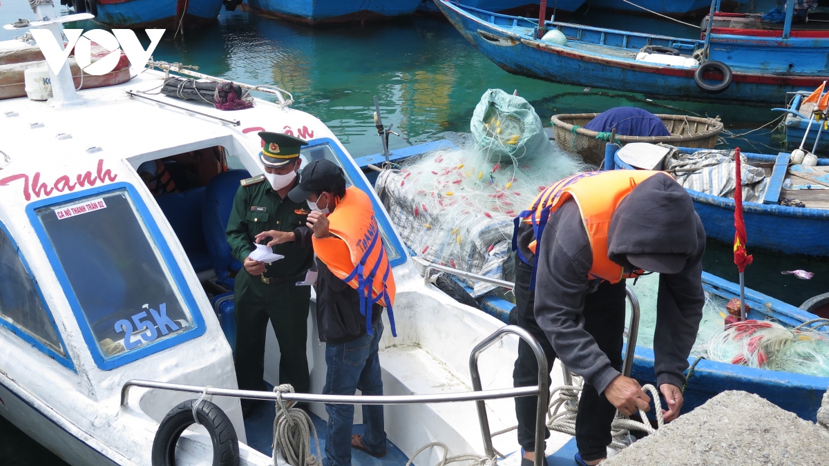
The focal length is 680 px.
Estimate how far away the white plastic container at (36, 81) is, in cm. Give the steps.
Edges: (38, 67), (38, 100)
Real size: about 22.9 cm
Size in pixels = 100 - 67 = 33 px
Distance from the camera = focal length * real size / size in pixels = 680 * 22.9 / 33 = 471.9 cm
